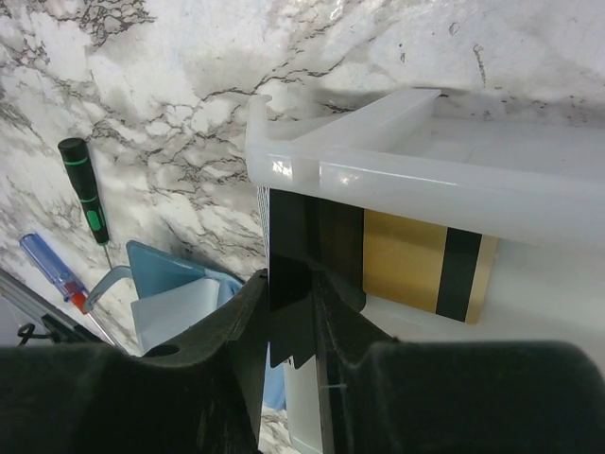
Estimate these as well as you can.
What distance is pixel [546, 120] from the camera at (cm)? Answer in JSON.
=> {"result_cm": 11.7}
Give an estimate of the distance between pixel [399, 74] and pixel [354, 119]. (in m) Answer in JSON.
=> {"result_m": 0.040}
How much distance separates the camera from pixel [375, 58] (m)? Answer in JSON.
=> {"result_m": 0.137}
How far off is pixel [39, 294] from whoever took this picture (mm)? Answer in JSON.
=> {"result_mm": 576}
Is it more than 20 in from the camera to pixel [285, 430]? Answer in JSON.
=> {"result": false}
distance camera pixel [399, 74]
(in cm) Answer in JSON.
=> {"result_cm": 13.5}
